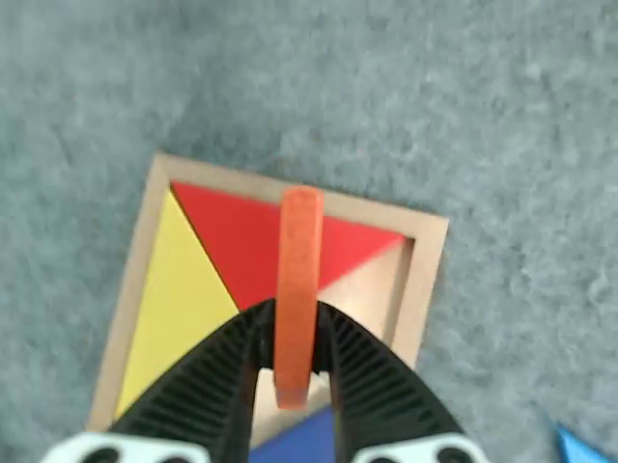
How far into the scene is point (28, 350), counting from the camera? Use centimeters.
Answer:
19.5
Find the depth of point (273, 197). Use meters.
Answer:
0.173
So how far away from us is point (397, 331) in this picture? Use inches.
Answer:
6.4
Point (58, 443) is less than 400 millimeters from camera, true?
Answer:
Yes
